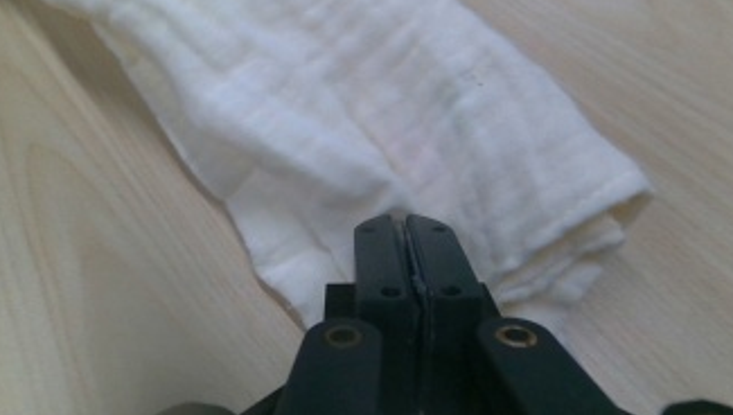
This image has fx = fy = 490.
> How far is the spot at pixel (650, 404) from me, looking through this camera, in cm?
~10.0 cm.
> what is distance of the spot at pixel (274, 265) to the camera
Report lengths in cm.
~10.7 cm.
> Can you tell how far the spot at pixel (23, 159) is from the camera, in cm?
~14.1 cm.
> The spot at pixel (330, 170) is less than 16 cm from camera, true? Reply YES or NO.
YES.
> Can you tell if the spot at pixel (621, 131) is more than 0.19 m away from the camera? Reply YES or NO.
NO.
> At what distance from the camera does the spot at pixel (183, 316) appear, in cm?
~11.5 cm.
